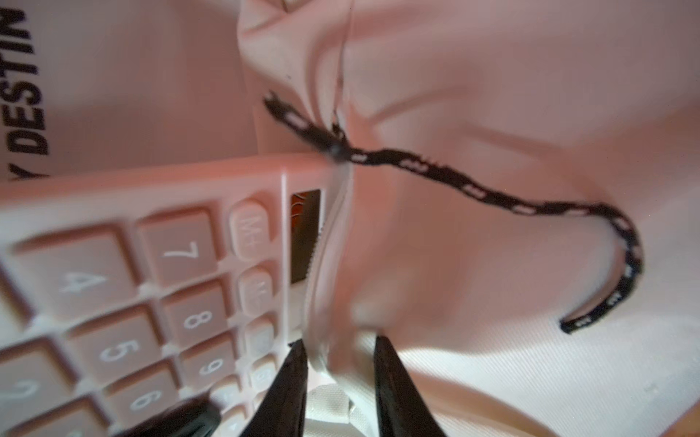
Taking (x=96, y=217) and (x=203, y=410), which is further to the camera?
(x=203, y=410)

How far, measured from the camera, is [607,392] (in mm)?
101

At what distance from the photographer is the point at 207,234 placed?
2.68 inches

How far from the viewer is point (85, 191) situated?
5.2 cm

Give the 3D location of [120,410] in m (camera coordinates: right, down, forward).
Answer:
(-0.068, 0.058, 0.075)

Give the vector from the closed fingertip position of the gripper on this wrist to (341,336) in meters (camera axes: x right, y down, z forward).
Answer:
(0.001, -0.001, 0.009)

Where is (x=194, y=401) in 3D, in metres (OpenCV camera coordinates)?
(-0.054, 0.065, 0.090)

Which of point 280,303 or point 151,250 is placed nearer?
point 151,250

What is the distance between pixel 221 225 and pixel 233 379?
0.06 meters

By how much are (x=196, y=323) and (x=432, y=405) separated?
0.345 ft

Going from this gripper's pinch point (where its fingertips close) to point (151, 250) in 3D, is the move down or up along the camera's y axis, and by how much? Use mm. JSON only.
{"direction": "up", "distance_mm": 41}

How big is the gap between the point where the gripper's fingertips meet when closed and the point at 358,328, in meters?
0.01

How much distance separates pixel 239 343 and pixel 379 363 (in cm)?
5.1

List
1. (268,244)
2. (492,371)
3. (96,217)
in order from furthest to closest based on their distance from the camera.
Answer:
(492,371) → (268,244) → (96,217)

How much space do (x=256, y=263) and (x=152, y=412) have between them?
59 millimetres

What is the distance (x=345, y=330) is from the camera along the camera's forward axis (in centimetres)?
10.4

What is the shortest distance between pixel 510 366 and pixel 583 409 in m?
0.04

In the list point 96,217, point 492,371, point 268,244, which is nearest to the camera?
point 96,217

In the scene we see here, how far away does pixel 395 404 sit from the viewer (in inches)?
2.52

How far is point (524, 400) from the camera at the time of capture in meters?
0.11

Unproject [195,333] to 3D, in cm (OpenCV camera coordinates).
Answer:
(-4.7, 3.7, 7.9)

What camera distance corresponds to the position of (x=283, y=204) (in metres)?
0.08

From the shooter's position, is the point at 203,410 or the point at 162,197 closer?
the point at 162,197

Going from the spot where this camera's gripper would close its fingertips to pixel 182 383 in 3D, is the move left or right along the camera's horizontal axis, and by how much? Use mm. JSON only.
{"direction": "left", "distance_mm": 54}

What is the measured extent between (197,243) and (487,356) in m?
0.12

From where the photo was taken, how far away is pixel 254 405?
0.10m

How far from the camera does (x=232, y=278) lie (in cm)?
7.9
